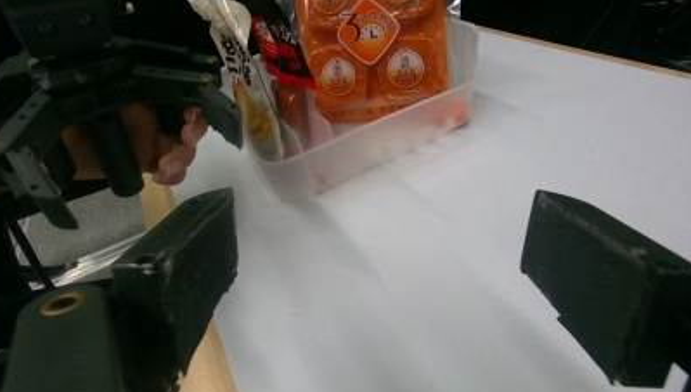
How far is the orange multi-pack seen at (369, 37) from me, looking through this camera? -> Around 15 in
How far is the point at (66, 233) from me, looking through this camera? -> Around 57 in
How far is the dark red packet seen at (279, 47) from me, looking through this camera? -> Around 12 in
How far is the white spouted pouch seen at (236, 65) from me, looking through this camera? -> Around 13 in
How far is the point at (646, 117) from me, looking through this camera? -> Around 14 in
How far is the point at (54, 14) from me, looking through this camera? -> Around 8 in
